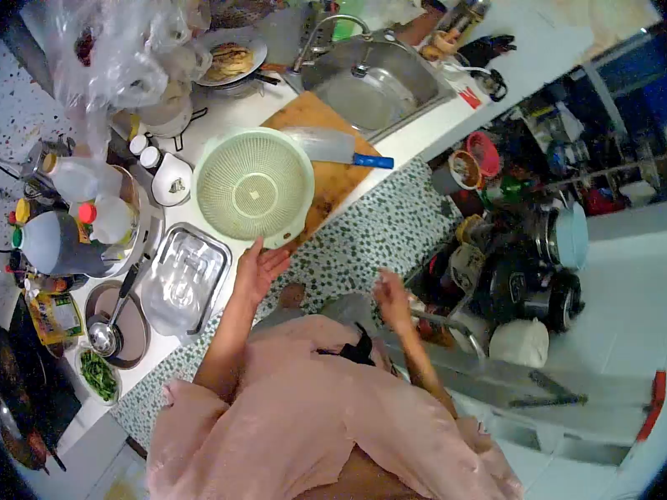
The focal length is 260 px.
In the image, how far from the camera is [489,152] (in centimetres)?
142.5

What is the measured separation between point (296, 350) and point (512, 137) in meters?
1.885

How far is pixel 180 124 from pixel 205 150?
164 mm

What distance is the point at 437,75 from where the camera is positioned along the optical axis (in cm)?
79.1

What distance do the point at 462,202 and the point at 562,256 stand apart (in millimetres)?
1002

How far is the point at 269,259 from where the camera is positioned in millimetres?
524

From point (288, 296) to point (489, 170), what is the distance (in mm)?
1555

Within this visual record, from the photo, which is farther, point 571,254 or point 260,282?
point 571,254

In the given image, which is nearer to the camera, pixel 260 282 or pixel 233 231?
pixel 260 282

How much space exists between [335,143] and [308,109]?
129 mm

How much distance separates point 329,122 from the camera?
0.655 metres

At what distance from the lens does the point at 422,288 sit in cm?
147.0

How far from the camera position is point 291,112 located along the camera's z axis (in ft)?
2.024

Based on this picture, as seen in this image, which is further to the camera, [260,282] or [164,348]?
[164,348]

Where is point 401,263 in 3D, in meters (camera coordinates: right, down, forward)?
(0.421, 0.086, 1.545)

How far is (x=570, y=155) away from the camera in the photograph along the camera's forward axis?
111.5 centimetres

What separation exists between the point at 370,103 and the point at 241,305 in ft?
3.046

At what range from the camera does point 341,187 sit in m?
0.653

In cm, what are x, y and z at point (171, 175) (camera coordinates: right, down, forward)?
(-43.1, -19.5, 56.1)

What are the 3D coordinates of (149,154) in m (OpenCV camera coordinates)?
(-0.456, -0.231, 0.482)

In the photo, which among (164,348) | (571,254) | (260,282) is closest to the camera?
(260,282)

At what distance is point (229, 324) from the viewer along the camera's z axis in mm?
401

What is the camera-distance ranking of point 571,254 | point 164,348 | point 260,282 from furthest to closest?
1. point 571,254
2. point 164,348
3. point 260,282
